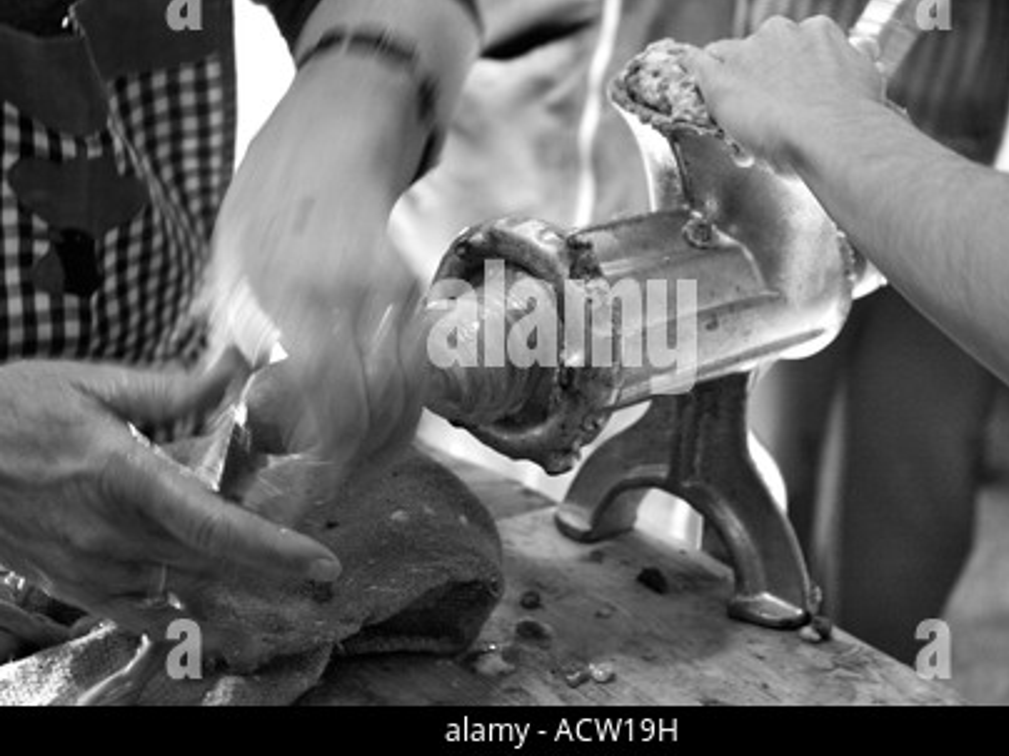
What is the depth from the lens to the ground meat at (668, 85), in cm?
95.0
